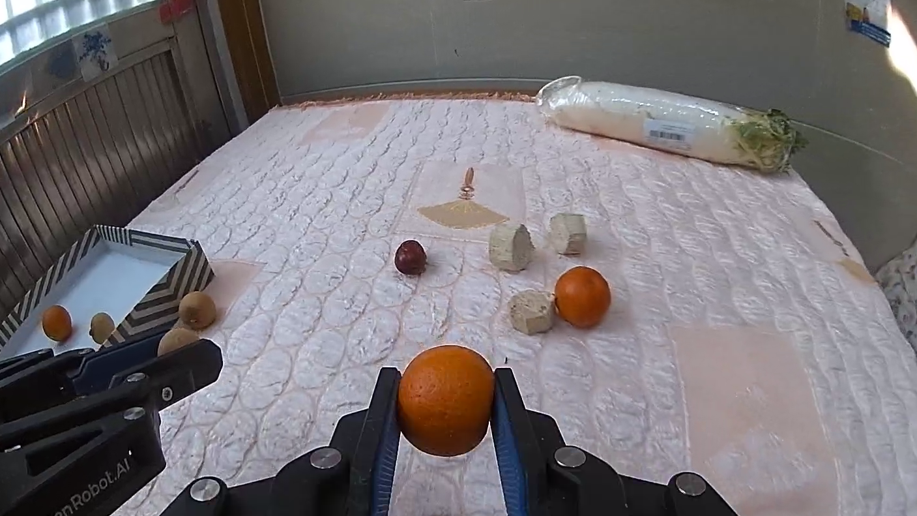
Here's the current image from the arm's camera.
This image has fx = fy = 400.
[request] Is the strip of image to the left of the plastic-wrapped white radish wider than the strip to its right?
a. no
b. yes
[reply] b
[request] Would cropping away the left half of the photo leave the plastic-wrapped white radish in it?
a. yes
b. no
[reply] a
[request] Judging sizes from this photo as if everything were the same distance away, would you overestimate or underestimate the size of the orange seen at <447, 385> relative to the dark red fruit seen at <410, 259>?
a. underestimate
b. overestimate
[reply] b
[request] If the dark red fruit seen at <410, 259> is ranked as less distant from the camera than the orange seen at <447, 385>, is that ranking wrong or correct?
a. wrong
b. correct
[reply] a
